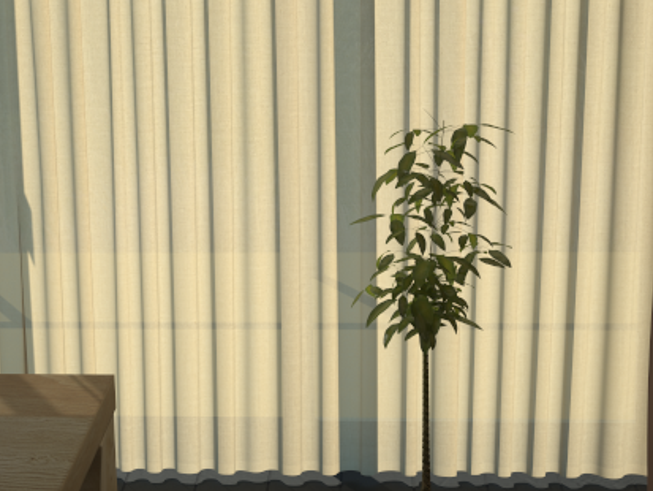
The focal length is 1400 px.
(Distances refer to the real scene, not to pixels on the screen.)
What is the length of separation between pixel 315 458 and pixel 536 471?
0.47 metres

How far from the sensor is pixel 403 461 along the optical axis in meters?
3.05

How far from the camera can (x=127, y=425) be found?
3.05 meters

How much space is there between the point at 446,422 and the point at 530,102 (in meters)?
0.70

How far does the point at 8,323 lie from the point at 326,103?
32.8 inches

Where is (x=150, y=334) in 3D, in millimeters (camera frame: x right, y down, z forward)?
(-372, 188, 2981)

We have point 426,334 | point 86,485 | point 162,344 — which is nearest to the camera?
point 426,334

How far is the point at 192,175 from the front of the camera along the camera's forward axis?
288 cm

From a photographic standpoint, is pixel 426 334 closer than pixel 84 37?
Yes

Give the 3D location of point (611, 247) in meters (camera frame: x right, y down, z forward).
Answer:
(0.58, 0.00, 2.91)

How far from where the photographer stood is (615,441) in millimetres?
3012

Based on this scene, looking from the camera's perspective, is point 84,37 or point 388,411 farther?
point 388,411

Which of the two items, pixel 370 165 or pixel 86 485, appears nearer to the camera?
pixel 86 485

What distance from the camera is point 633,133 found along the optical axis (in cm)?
282

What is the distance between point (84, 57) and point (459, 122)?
2.54ft

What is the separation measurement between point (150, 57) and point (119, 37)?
8 centimetres

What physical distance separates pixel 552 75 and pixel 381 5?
0.37 meters

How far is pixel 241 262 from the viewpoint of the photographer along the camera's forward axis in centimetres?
295

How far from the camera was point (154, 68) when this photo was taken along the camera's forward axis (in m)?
2.84

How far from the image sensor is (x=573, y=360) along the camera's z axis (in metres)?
2.97

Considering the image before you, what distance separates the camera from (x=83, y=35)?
282cm

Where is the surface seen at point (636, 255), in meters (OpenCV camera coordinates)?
(0.63, 0.02, 2.91)

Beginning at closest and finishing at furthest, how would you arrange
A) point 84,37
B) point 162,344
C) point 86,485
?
point 86,485 → point 84,37 → point 162,344
